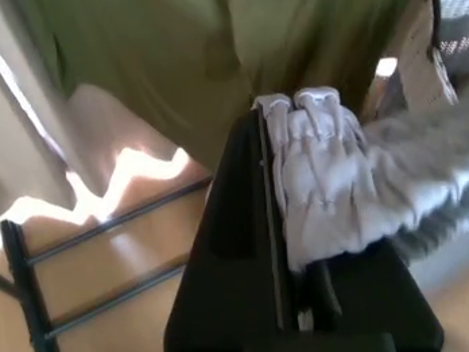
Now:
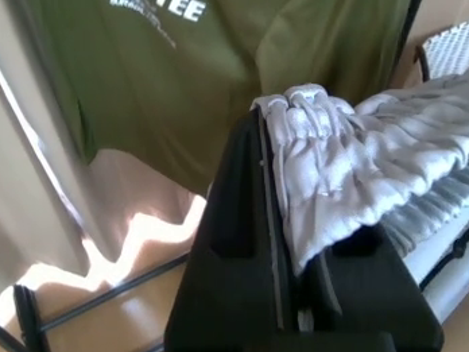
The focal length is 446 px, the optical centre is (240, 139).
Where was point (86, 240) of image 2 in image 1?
[71, 174]
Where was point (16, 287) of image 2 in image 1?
[2, 221]
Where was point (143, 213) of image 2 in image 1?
[131, 148]
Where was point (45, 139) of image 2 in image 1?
[17, 72]
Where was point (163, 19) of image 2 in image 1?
out of view
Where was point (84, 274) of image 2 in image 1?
[70, 208]
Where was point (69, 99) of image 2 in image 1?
[39, 31]
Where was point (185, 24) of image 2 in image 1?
out of view
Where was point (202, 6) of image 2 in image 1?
out of view
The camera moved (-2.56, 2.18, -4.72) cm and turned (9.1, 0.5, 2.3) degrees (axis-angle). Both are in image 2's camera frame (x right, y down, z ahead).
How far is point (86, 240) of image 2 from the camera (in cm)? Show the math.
In image 1: (71, 174)
Lens distortion: small
With the camera's turn undone = (71, 174) rotated by (-9.1, -0.5, -2.3) degrees = (65, 254)
Shift in x = 65 - 86 = -21 px
Pixels from centre = 65 - 240 = -175 px
Depth = (focal length * move right - pixels from centre * move ahead) / shift = (446 * (-2.56) - (-175) * (-4.72)) / (-21) = (-1141.76 - 826) / (-21) = -1967.76 / (-21) = 93.7 cm
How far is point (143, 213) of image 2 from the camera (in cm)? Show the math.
In image 1: (131, 148)
Lens distortion: small
With the camera's turn undone = (131, 148) rotated by (-9.1, -0.5, -2.3) degrees = (127, 224)
Shift in x = 127 - 143 = -16 px
Pixels from centre = 127 - 240 = -113 px
Depth = (focal length * move right - pixels from centre * move ahead) / shift = (446 * (-2.56) - (-113) * (-4.72)) / (-16) = (-1141.76 - 533.36) / (-16) = -1675.12 / (-16) = 104.7 cm
